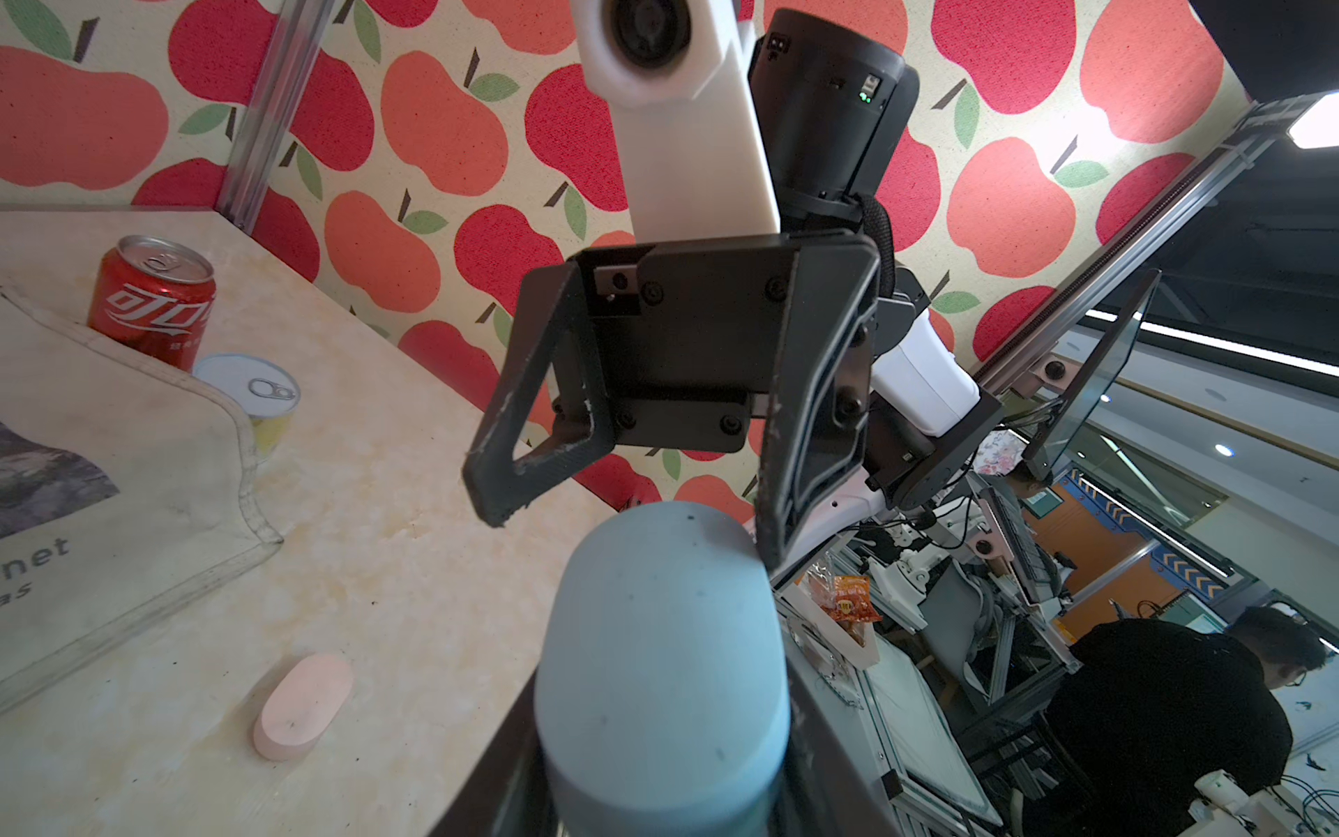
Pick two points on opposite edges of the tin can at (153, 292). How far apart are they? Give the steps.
Actual size ≈ 8.5 cm
Edge pixels: (135, 349), (169, 242)
Size in the image = √((169 - 135)² + (349 - 242)²) = 112 px
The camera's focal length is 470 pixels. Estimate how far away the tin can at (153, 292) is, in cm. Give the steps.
Distance from the camera = focal length · actual size / size in the image = 470 · 8.5 / 112 = 35.7 cm
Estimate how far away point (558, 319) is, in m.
0.143
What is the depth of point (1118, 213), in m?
0.631
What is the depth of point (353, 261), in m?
0.729
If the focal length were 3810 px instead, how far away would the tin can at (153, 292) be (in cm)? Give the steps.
Distance from the camera = focal length · actual size / size in the image = 3810 · 8.5 / 112 = 289.2 cm
